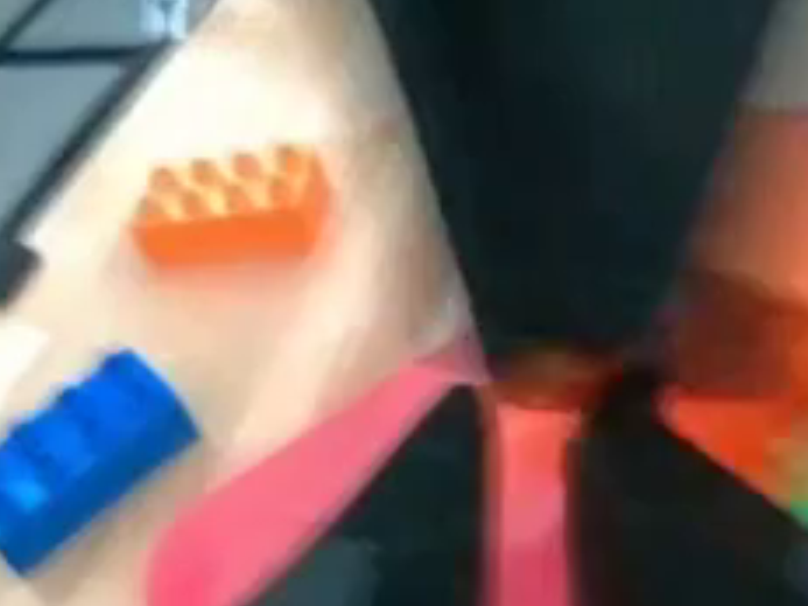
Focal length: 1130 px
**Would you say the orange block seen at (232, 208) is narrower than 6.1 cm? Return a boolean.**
true

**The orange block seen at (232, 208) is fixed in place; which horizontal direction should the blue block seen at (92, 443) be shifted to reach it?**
right

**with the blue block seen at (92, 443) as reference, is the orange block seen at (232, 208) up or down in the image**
up

